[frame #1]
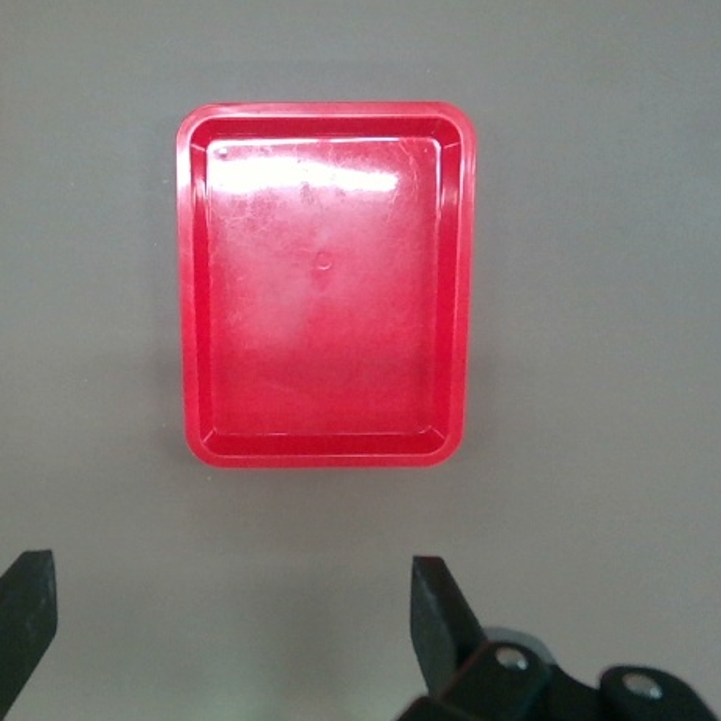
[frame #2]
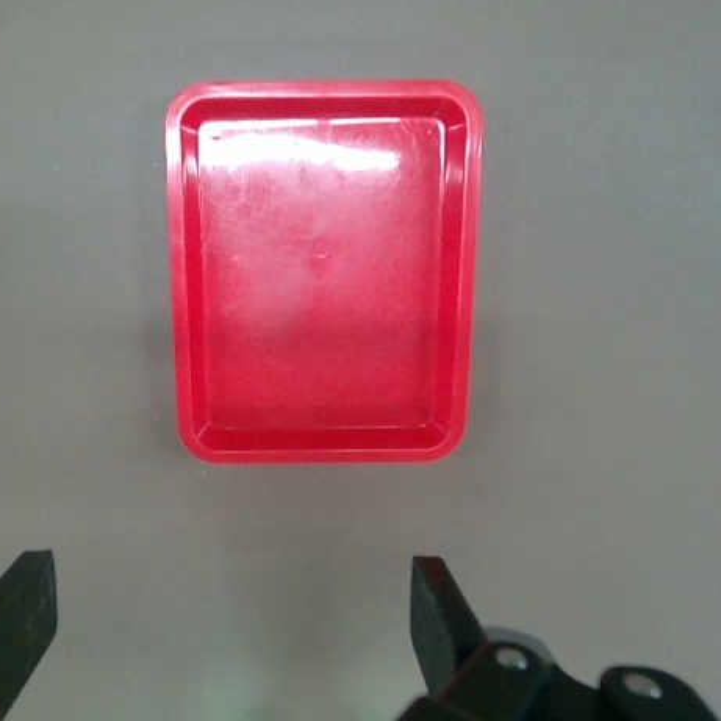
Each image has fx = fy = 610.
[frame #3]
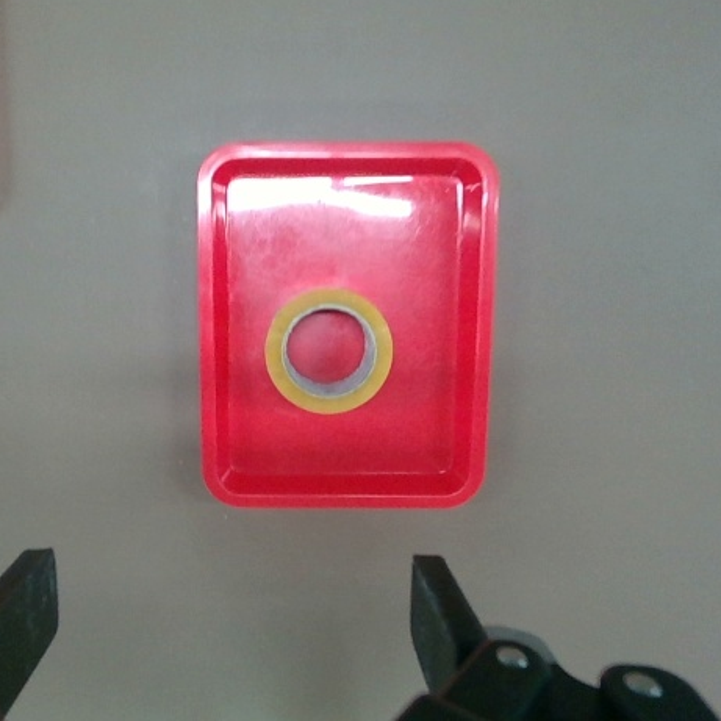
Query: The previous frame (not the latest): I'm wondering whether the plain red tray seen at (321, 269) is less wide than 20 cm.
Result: no
